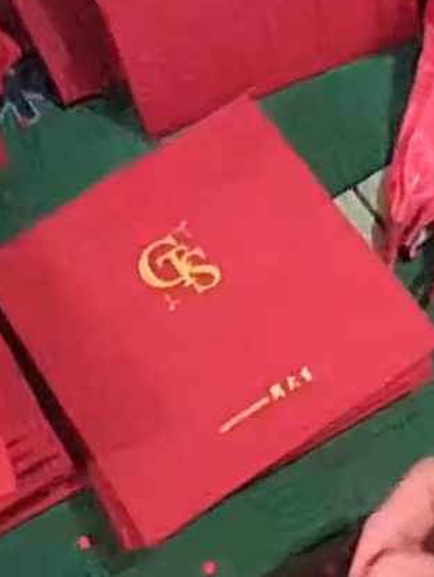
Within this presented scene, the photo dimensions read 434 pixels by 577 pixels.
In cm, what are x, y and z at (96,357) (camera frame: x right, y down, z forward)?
(-4.9, 2.8, 36.0)

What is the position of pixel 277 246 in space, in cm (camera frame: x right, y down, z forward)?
(2.5, -1.7, 37.3)

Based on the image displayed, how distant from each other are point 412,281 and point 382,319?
4.8cm

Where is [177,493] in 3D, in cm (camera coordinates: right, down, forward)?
(-1.5, 7.9, 34.4)

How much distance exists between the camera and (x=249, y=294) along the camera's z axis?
1.208 ft

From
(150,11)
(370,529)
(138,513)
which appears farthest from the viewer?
(150,11)

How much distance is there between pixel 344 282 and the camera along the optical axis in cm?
36.5

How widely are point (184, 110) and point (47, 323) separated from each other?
12.9cm

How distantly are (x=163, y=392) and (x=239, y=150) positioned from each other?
0.109 meters

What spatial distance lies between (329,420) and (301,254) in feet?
0.226

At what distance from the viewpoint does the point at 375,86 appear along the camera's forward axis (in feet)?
1.440

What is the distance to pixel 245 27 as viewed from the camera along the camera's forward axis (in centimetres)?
42.3

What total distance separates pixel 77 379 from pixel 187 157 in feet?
0.348

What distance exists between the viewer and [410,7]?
1.398 feet

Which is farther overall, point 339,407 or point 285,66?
point 285,66

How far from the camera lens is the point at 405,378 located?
35.5 cm

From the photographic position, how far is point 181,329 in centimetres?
36.6

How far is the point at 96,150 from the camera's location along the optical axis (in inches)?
16.70

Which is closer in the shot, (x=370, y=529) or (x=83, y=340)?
(x=370, y=529)

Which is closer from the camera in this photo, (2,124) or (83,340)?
(83,340)

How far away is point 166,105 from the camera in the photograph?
425mm

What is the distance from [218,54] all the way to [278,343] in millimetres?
148

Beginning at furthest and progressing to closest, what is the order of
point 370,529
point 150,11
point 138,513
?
point 150,11 > point 138,513 > point 370,529
